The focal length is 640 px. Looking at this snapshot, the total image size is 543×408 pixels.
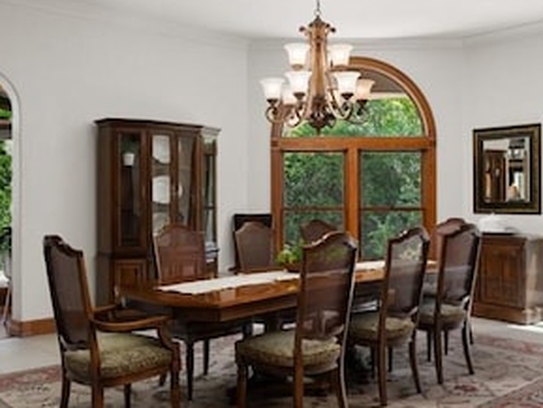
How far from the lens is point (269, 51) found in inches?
284

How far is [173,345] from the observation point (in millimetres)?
3314

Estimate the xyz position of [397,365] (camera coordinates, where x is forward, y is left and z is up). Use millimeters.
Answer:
(4595, -918, -1169)

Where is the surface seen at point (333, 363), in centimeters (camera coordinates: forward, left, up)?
(331, -33, -83)

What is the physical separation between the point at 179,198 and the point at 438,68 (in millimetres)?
3211

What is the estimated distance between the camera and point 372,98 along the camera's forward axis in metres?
7.20

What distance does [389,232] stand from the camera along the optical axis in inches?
279

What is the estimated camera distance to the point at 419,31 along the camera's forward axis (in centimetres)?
668

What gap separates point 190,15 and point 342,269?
153 inches

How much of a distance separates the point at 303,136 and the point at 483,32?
2.25 m

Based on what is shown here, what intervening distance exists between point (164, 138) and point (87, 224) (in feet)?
3.52

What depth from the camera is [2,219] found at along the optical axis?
7565 mm

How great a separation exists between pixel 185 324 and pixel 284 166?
4083mm

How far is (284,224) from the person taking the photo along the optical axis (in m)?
7.24

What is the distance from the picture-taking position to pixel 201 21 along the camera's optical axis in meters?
6.44

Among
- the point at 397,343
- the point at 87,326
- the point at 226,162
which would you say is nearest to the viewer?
the point at 87,326

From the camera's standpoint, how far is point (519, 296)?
6.04 metres

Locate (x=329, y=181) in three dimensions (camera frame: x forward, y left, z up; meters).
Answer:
(7.20, -0.67, 0.26)

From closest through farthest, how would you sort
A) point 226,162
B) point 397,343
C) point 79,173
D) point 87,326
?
point 87,326, point 397,343, point 79,173, point 226,162

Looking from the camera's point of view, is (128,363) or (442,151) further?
(442,151)

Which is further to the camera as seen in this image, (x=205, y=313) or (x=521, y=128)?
(x=521, y=128)

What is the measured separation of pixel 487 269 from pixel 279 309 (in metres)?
3.64

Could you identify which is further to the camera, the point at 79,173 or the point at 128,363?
the point at 79,173
